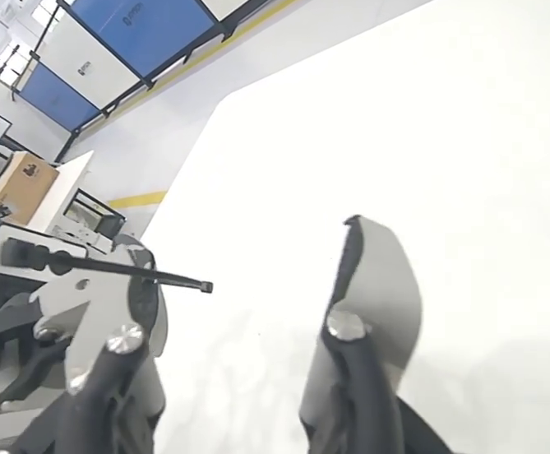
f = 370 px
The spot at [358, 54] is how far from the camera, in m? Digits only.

0.458

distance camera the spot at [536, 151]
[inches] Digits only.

9.8

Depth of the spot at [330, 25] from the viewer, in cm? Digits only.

205.7

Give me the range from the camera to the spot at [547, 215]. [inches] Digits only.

8.8

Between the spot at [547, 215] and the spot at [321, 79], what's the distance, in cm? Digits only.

33.5

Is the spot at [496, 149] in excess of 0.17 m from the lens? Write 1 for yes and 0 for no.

1

